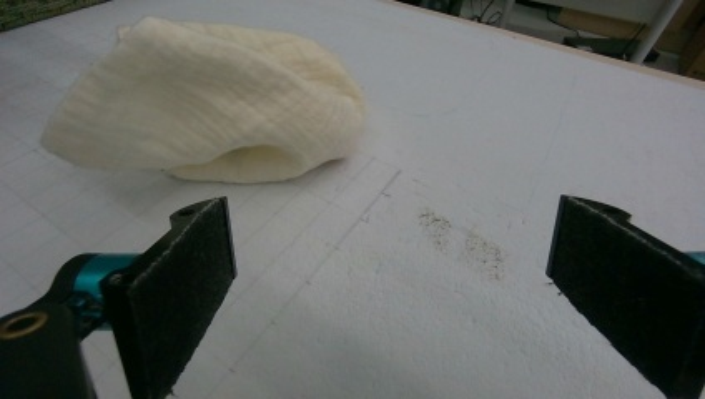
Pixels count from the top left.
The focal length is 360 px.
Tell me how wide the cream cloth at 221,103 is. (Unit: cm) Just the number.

8.2

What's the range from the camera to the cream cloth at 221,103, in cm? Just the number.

17.0

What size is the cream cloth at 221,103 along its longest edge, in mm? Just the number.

141

